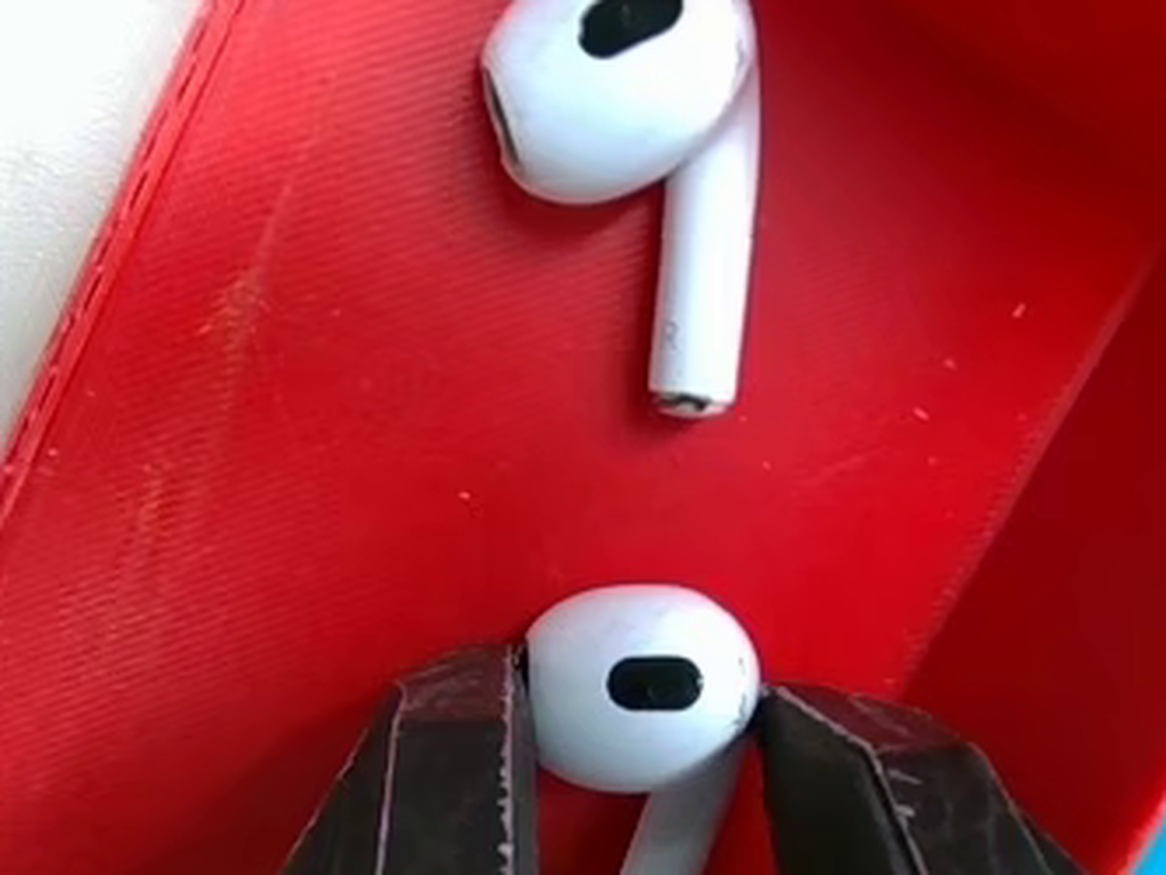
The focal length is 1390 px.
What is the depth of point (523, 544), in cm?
10.2
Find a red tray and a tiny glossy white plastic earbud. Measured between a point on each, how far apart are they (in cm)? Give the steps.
Red tray: at (1122, 260), depth ≈ 10.3 cm
Tiny glossy white plastic earbud: at (618, 68), depth ≈ 8.3 cm
Offset across the image ≈ 3.9 cm
Depth offset = 10.3 - 8.3 = 2.0 cm
Straight-line distance = √(offset across the image² + depth offset²) = √(3.9² + 2.0²) = 4.4 cm
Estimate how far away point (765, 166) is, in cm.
9.6
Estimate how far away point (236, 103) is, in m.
0.088
